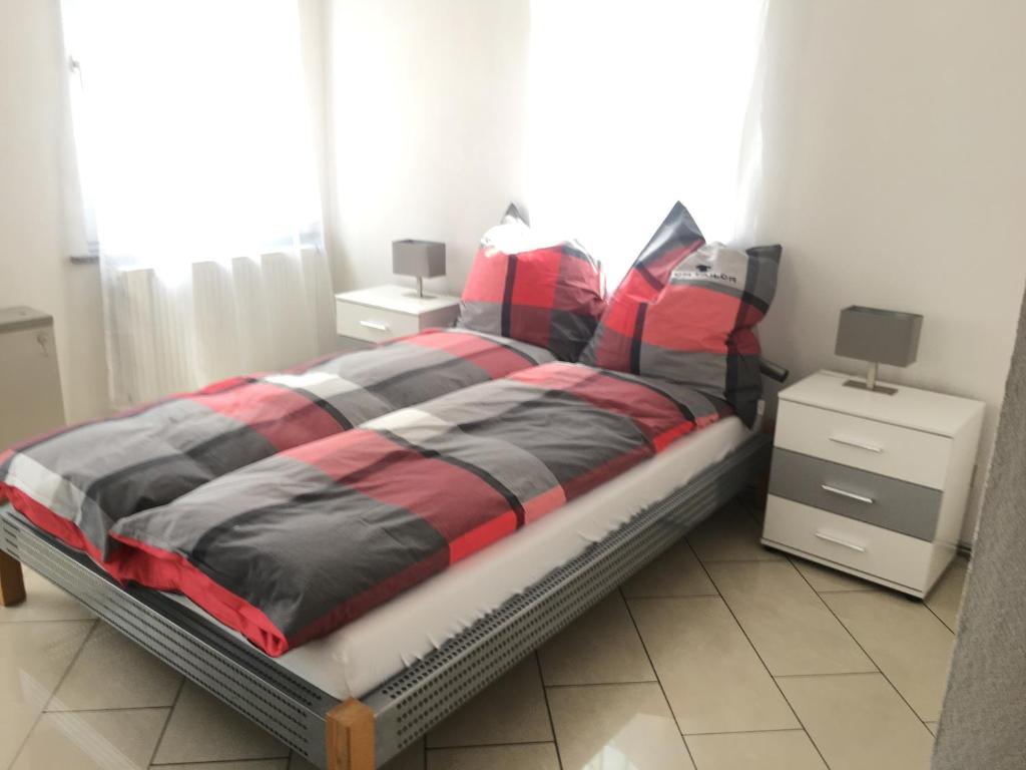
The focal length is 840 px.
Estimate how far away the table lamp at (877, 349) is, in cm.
252.9
